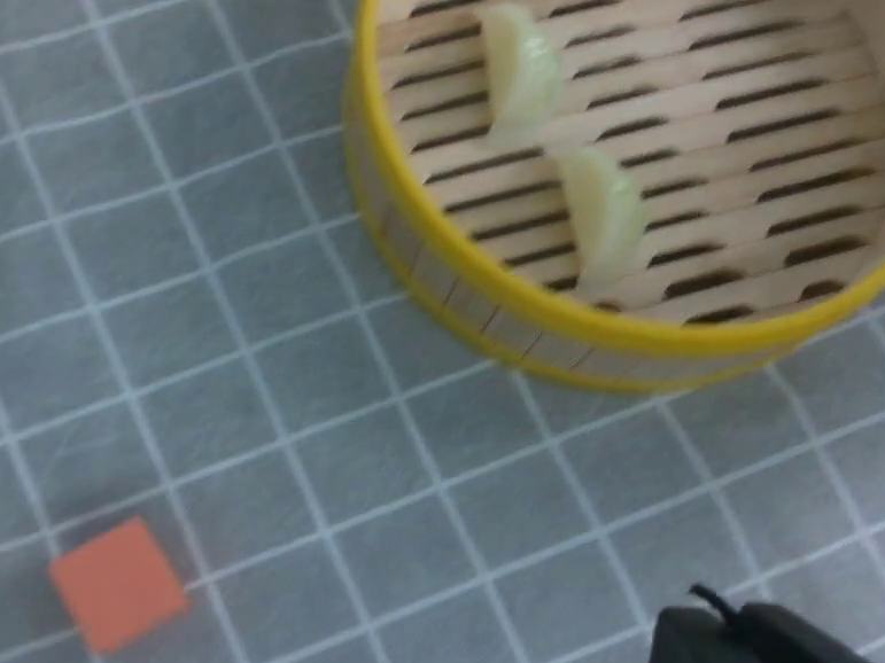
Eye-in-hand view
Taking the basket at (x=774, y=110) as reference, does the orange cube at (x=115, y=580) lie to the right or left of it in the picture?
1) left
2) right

1)

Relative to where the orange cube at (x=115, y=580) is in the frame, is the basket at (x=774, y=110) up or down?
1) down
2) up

2)

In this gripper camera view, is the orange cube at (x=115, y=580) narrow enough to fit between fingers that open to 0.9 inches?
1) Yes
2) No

2)

